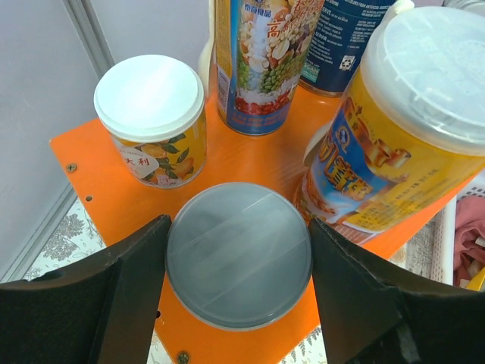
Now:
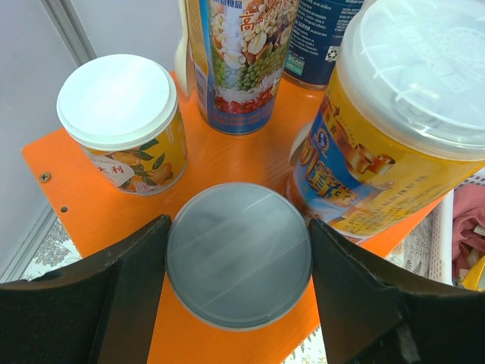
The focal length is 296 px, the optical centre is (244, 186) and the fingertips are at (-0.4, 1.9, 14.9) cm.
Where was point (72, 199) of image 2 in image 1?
[96, 189]
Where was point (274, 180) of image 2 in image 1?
[288, 179]
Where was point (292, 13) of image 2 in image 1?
[313, 23]
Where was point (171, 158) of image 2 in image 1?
[194, 153]
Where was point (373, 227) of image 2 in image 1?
[384, 222]
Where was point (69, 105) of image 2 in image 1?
[106, 99]
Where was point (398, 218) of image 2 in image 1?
[409, 213]
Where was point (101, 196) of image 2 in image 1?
[123, 187]
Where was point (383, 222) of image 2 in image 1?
[394, 216]
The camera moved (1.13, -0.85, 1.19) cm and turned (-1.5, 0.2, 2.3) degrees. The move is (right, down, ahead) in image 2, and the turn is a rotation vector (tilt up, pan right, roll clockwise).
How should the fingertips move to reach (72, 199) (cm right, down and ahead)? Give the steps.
Match in image 1: (96, 189)
Lens distortion: small
Corrected for the turn = (96, 189) rotated by (1.5, -0.2, -2.3) degrees = (95, 187)
Disparity in x = 95 - 72 = 23 px
Pixels from centre = 95 - 244 = -149 px
Depth = (focal length × move right - pixels from centre × move ahead) / disparity = (296 × 1.13 - (-149) × 1.19) / 23 = (334.48 - (-177.31)) / 23 = 511.79 / 23 = 22.3 cm
Right of the camera ≈ -13.2 cm
Down from the camera ≈ 1.0 cm
From the fingertips = (right, down, depth) - fingertips = (-13.2, 1.0, 22.3) - (-0.4, 1.9, 14.9) = (-12.8, -0.9, 7.4) cm
Between the fingers? no
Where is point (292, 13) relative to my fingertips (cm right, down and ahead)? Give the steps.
Match in image 1: (313, 23)
Lens distortion: small, but the parallax is too slight for a reliable depth
Depth ≈ 17.2 cm
Right of the camera = (x - centre x) × depth / focal length = (292 - 244) × 17.2 / 296 = 2.8 cm
Down from the camera = (y - centre y) × depth / focal length = (13 - 186) × 17.2 / 296 = -10.1 cm
From the fingertips = (right, down, depth) - fingertips = (2.8, -10.1, 17.2) - (-0.4, 1.9, 14.9) = (3.2, -12.0, 2.3) cm
Between the fingers? no
